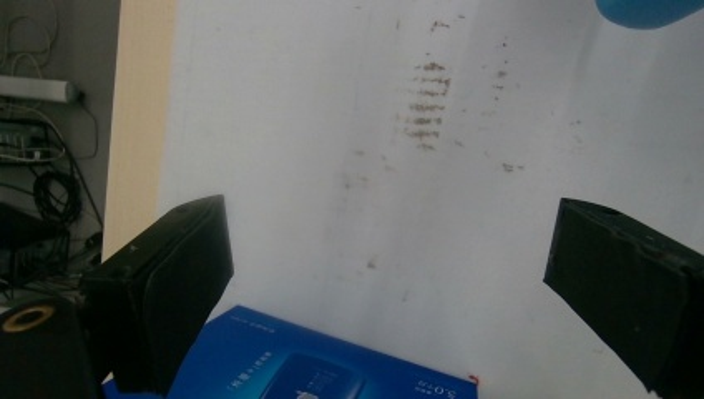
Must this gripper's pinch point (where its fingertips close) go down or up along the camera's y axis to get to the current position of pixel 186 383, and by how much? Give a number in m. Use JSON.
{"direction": "down", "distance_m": 0.120}

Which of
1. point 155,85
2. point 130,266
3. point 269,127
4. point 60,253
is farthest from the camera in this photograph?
point 60,253

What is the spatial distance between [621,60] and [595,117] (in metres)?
0.043

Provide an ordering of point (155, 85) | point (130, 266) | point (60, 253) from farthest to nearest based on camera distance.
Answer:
point (60, 253) > point (155, 85) > point (130, 266)

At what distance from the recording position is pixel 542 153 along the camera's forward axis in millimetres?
285

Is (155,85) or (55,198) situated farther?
(55,198)

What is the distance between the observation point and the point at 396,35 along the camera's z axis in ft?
1.003

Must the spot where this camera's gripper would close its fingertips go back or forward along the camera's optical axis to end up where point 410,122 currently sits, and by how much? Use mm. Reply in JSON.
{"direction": "forward", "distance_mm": 196}

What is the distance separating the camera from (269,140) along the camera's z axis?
1.139ft

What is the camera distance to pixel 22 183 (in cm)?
134.1

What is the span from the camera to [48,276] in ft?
4.205

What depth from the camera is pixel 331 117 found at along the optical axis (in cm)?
32.8

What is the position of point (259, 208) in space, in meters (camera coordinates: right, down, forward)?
(-0.092, 0.009, 0.358)

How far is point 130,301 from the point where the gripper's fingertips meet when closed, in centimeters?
7.2

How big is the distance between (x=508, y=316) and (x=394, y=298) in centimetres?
9.8

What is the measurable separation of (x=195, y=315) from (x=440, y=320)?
279mm

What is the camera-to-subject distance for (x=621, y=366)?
286 mm

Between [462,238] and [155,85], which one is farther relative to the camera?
[155,85]

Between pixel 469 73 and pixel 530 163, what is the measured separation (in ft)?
0.289

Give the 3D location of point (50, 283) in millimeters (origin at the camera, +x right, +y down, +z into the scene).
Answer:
(-1083, 299, 1282)

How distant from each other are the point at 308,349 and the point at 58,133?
4.803ft

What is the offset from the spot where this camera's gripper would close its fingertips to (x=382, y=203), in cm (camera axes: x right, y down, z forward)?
(1.8, -0.4, 21.0)

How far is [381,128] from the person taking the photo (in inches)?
12.49

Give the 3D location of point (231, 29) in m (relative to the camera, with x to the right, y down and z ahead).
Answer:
(-0.117, -0.165, 0.346)

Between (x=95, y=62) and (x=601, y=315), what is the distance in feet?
5.160

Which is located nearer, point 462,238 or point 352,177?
point 462,238

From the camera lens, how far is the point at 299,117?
336mm
